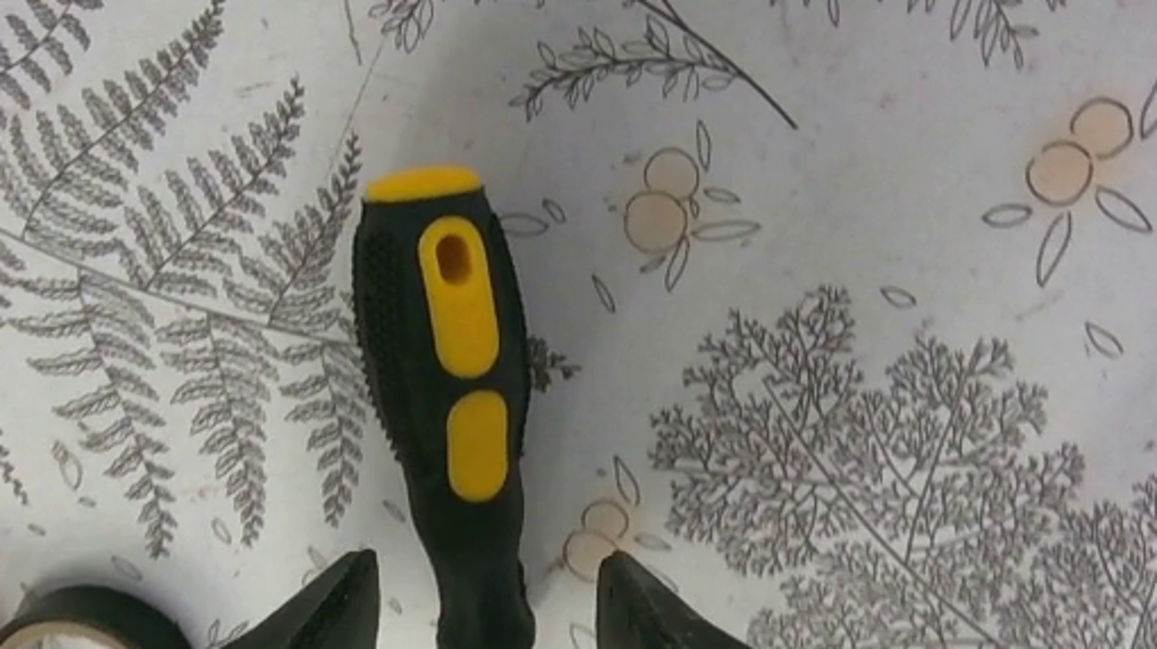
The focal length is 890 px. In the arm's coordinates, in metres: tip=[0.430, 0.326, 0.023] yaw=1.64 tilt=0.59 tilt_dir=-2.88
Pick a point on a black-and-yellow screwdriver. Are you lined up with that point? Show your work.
Black-and-yellow screwdriver: pixel (438, 298)
Spot straight below the gripper: (484, 568)
Gap right in the image ≈ -0.005 m
Gap up in the image ≈ 0.046 m
Image right, in the arm's axes = (cos(yaw), sin(yaw)) = (cos(1.64), sin(1.64)) = (-0.069, 0.998)
Image up, in the arm's axes = (-sin(yaw), cos(yaw)) = (-0.998, -0.069)
Move = gap right · image right + gap up · image up = -0.005 · (-0.069, 0.998) + 0.046 · (-0.998, -0.069) = (-0.046, -0.008) m
New position = tip + move = (0.430, 0.326) + (-0.046, -0.008) = (0.384, 0.318) m
Distance to move = √((-0.046)² + (-0.008)²) = 0.047 m
Lined up (within 0.02 m)? 0.047 ≥ 0.02, so no
